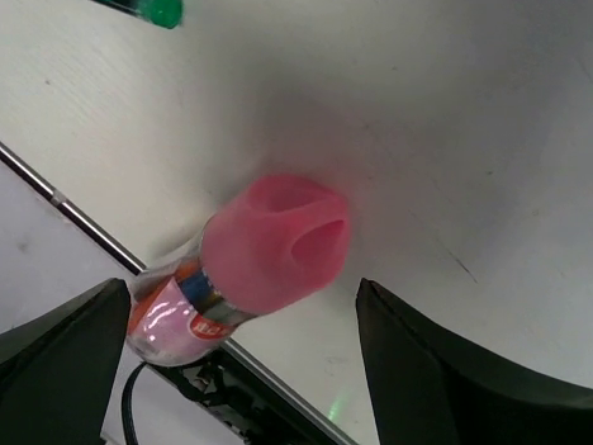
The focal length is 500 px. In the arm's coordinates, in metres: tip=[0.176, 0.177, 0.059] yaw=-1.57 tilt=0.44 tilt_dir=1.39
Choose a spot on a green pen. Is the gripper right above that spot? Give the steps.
Green pen: at (157, 5)
Going straight down, the gripper lands at: (255, 269)
Error right in the picture: about -0.046 m
Error up in the picture: about 0.062 m
Picture right, in the arm's axes = (cos(yaw), sin(yaw)) = (cos(-1.57), sin(-1.57)) = (0.001, -1.000)
Picture up, in the arm's axes = (-sin(yaw), cos(yaw)) = (1.000, 0.001)
Move = error right * picture right + error up * picture up = -0.046 * (0.001, -1.000) + 0.062 * (1.000, 0.001) = (0.062, 0.046) m
Goal = tip + move = (0.176, 0.177) + (0.062, 0.046) = (0.238, 0.223) m
Length of the move = sqrt(0.062^2 + 0.046^2) = 0.077 m
Lined up (within 0.02 m)? 0.077 >= 0.02, so no
